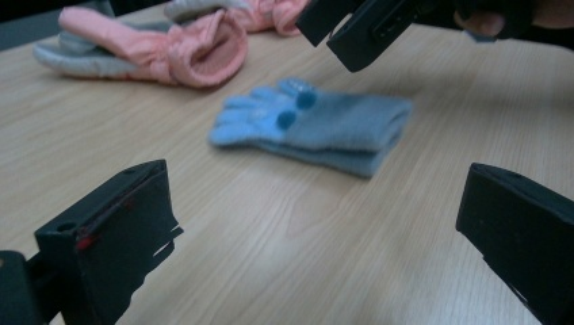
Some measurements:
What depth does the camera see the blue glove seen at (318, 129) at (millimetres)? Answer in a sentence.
Its depth is about 196 millimetres.

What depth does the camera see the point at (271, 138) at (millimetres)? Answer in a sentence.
Its depth is about 203 millimetres.

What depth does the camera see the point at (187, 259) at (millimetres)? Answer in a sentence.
Its depth is about 150 millimetres.

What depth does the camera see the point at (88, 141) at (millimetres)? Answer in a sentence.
Its depth is about 227 millimetres.

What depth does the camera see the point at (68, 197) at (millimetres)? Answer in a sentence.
Its depth is about 184 millimetres.

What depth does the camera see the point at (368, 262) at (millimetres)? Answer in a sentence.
Its depth is about 145 millimetres.

